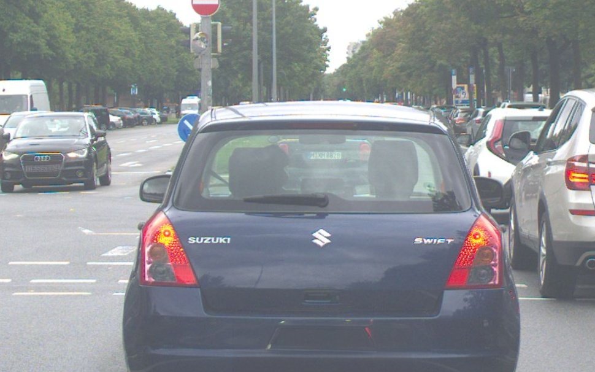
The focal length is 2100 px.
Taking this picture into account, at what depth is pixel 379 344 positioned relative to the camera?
27.0 feet

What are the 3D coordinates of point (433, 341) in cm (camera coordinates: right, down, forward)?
(53, 60, 824)

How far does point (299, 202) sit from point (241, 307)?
2.37ft

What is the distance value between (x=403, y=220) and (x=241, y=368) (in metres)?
0.85

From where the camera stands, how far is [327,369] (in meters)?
8.28

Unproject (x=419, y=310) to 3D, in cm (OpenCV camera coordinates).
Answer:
(48, 49, 827)

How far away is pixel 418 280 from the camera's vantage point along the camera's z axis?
326 inches

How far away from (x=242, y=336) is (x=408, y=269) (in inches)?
27.8

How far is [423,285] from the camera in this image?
829cm

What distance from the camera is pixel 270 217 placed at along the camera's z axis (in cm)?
834

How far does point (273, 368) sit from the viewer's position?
8111mm

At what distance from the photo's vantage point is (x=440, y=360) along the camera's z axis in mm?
8233

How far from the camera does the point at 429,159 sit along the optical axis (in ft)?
30.9

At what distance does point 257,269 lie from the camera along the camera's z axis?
8292 mm

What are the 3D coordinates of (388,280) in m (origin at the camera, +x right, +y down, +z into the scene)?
(0.36, 0.37, 8.28)

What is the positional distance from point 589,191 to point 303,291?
7408 millimetres

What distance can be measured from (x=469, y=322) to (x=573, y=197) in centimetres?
750

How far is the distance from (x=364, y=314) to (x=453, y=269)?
15.8 inches
